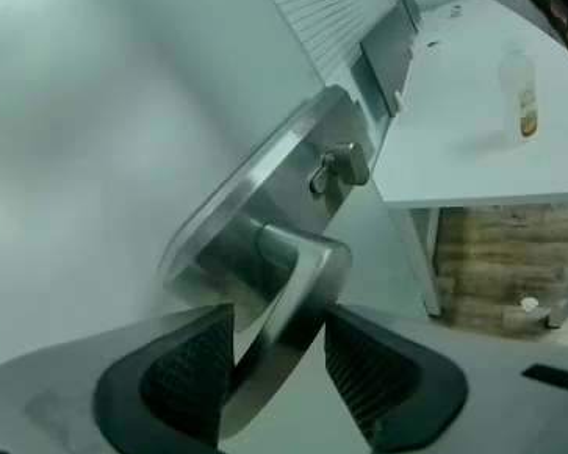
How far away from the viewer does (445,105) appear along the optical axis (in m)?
0.53

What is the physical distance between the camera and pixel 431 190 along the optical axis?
40.9 cm

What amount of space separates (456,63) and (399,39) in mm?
244

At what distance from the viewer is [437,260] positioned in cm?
102.5

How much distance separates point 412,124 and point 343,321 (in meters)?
0.65

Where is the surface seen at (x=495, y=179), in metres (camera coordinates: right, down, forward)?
(0.369, -0.071, 0.328)

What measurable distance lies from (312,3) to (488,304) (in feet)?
3.93

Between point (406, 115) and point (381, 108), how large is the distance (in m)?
0.08

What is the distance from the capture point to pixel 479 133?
0.41 meters

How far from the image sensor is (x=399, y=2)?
865 mm

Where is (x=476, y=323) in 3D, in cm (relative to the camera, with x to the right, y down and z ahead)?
(74.6, 40.0, 76.8)

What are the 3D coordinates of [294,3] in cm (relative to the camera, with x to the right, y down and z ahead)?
(2.7, -47.8, 37.6)

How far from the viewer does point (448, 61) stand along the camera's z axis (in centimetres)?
65.4

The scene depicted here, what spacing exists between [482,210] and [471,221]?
88 mm

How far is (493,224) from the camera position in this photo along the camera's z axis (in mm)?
934

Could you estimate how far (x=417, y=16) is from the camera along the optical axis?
1.12m

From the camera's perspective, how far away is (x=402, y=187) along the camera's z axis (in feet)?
1.50
